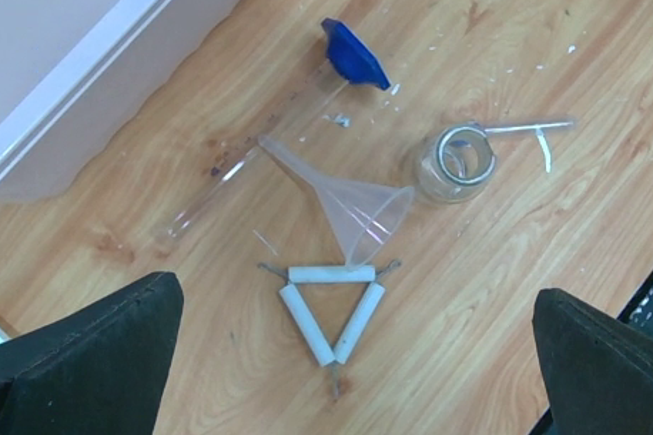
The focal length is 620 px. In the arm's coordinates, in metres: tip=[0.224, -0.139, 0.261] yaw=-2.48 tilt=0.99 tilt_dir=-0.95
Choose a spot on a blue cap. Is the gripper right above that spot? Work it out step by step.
Blue cap: pixel (348, 53)
Where the gripper would land: (338, 288)
Error right in the picture ≈ 0.003 m
Error up in the picture ≈ 0.137 m
Picture right, in the arm's axes = (cos(yaw), sin(yaw)) = (cos(-2.48), sin(-2.48)) = (-0.789, -0.614)
Picture up, in the arm's axes = (-sin(yaw), cos(yaw)) = (0.614, -0.789)
Move = error right × picture right + error up × picture up = 0.003 × (-0.789, -0.614) + 0.137 × (0.614, -0.789) = (0.082, -0.110) m
Goal = tip + move = (0.224, -0.139) + (0.082, -0.110) = (0.306, -0.249) m
Distance to move = √(0.082² + (-0.110)²) = 0.137 m
Lined up (within 0.02 m)? 0.137 ≥ 0.02, so no
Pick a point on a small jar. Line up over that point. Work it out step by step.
Small jar: pixel (454, 156)
Where the gripper would land: (338, 288)
Error right in the picture ≈ 0.065 m
Error up in the picture ≈ 0.076 m
Picture right, in the arm's axes = (cos(yaw), sin(yaw)) = (cos(-2.48), sin(-2.48)) = (-0.789, -0.614)
Picture up, in the arm's axes = (-sin(yaw), cos(yaw)) = (0.614, -0.789)
Move = error right × picture right + error up × picture up = 0.065 × (-0.789, -0.614) + 0.076 × (0.614, -0.789) = (-0.005, -0.100) m
Goal = tip + move = (0.224, -0.139) + (-0.005, -0.100) = (0.219, -0.239) m
Distance to move = √((-0.005)² + (-0.100)²) = 0.100 m
Lined up before the move (within 0.02 m)? 0.100 ≥ 0.02, so no
